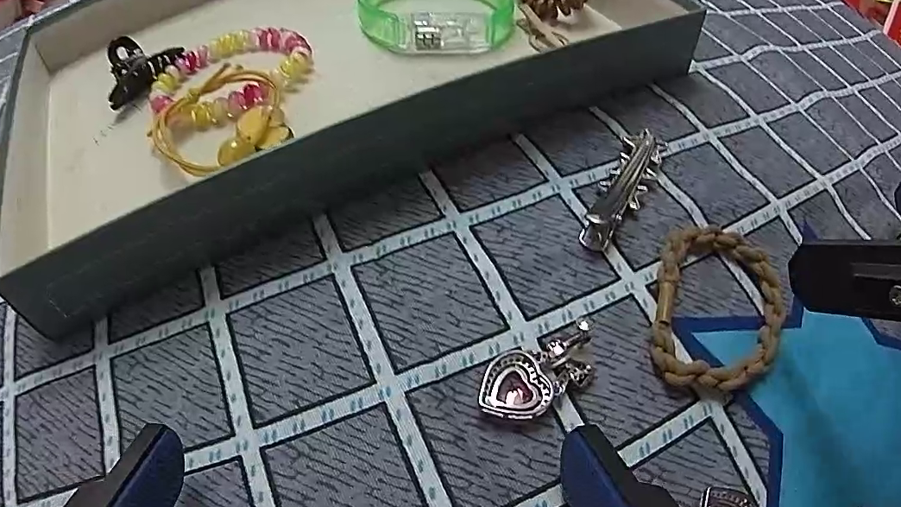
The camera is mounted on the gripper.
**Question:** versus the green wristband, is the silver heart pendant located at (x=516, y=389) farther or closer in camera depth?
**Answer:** Closer

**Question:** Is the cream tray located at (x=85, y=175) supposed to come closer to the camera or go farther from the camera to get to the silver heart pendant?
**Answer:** Closer

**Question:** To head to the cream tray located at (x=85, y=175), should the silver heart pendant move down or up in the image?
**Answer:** Up

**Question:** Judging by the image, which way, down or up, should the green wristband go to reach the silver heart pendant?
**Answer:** Down

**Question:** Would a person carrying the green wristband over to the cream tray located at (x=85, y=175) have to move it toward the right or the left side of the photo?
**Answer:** Left

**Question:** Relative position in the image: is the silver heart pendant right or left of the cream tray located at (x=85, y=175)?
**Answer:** Right

